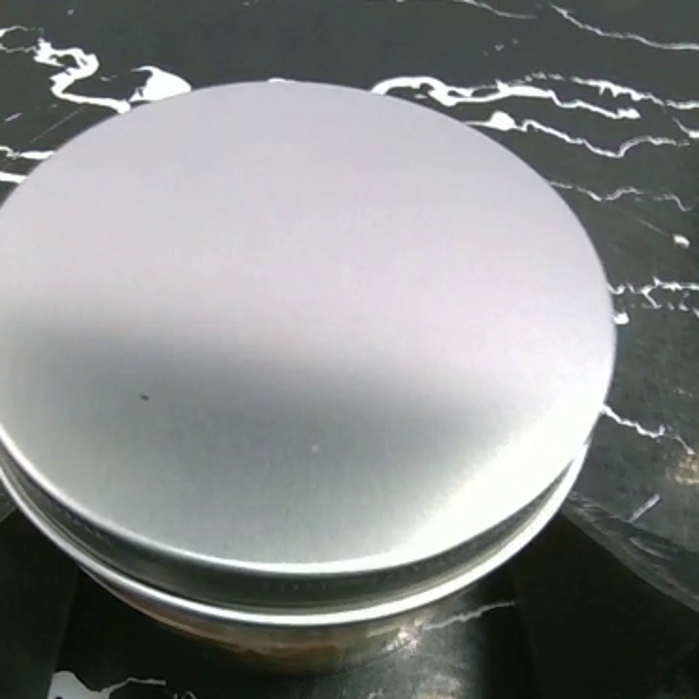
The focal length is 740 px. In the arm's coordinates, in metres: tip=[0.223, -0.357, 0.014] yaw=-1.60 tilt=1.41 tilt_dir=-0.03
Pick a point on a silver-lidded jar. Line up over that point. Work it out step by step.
Silver-lidded jar: pixel (291, 328)
Where the gripper would land: (298, 486)
Error right in the image ≈ -0.001 m
Error up in the image ≈ -0.007 m (measured in the arm's xy plane; from this camera angle, the point appears above the landing spot)
Image right, in the arm's axes = (cos(yaw), sin(yaw)) = (cos(-1.60), sin(-1.60)) = (-0.029, -1.000)
Image up, in the arm's axes = (-sin(yaw), cos(yaw)) = (1.000, -0.029)
Move = error right * image right + error up * image up = -0.001 * (-0.029, -1.000) + (-0.007) * (1.000, -0.029) = (-0.007, 0.001) m
Target = tip + move = (0.223, -0.357) + (-0.007, 0.001) = (0.216, -0.356) m
Length of the move = sqrt((-0.007)^2 + 0.001^2) = 0.007 m
Lined up before moving (within 0.02 m)? 0.007 < 0.02, so yes
